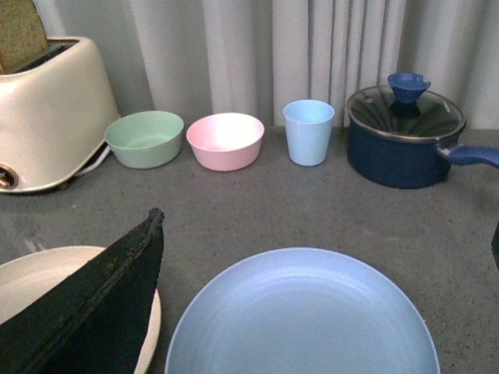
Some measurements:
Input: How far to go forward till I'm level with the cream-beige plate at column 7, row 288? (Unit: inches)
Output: 7.4 inches
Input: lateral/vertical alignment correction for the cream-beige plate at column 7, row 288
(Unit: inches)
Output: left by 11.5 inches / down by 10.0 inches
